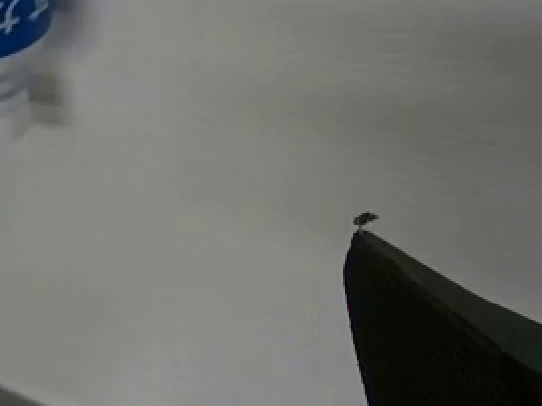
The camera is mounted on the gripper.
Judging by eye, pixel 242,136 is 12.3 in from the camera.
From where the picture was taken, pixel 457,0 is about 9.9 in away.
Looking through the camera, pixel 365,138 is about 11.5 in away.
The depth of pixel 206,64 is 11.9 in.
In camera coordinates, pixel 78,275 has a depth of 15.9 in.
